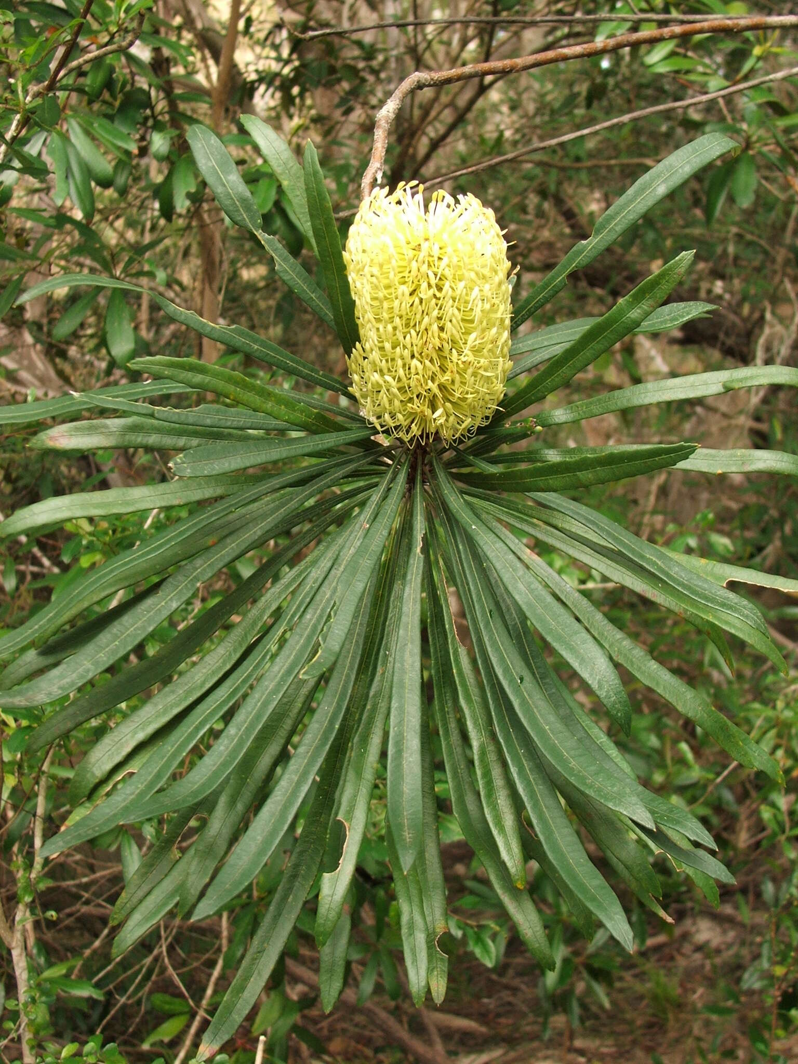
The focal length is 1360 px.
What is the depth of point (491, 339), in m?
0.553
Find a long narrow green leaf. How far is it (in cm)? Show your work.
Position in the image: (478, 819)
Opposite edges: (433, 526), (545, 966)
Apparent size = √((545 - 433)² + (966 - 526)²) = 454 px
Physical size ≈ 17.8 cm
Distance from the camera = focal length · physical size / apparent size = 1360 · 17.8 / 454 = 53.3 cm
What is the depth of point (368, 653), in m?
0.555
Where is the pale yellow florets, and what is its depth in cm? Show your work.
Position in the image: (429, 313)
Opposite edges: (420, 187), (437, 436)
Apparent size = √((437 - 420)² + (436 - 187)²) = 250 px
Physical size ≈ 10.0 cm
Distance from the camera = focal length · physical size / apparent size = 1360 · 10.0 / 250 = 54.4 cm
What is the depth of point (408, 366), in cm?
55.1
